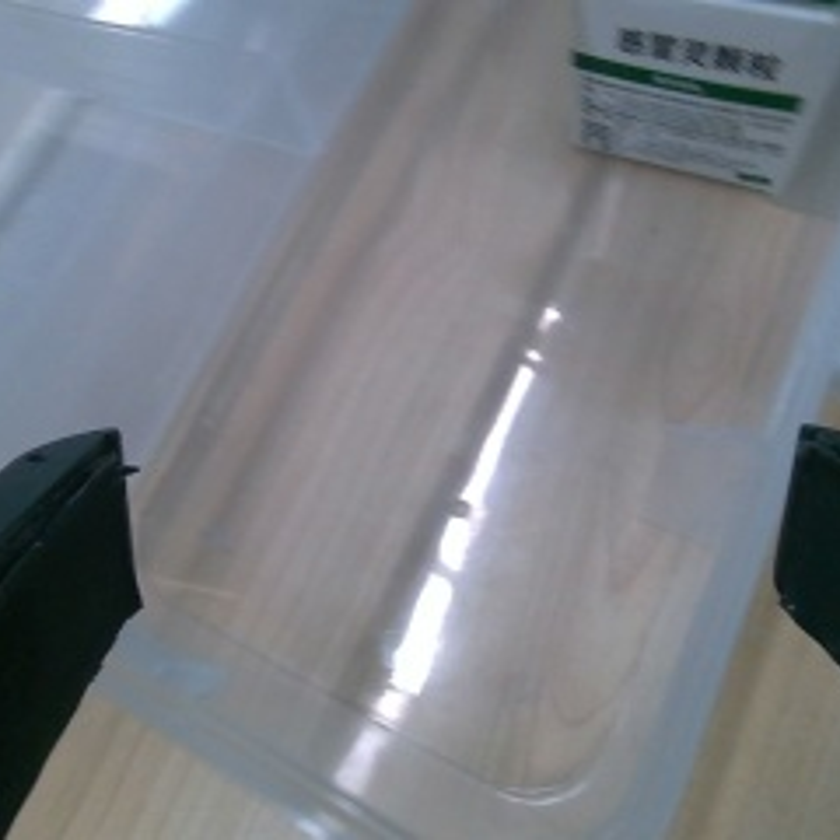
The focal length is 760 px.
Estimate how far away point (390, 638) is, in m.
0.245
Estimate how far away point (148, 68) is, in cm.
36.1
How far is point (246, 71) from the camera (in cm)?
34.4
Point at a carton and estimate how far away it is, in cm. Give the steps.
Pixel: (698, 68)
Edge pixels: (575, 77), (822, 104)
Span in the image = √((822 − 575)² + (104 − 77)²) = 248 px
True span ≈ 7.6 cm
Depth = focal length × true span / span in the image = 760 × 7.6 / 248 = 23.3 cm
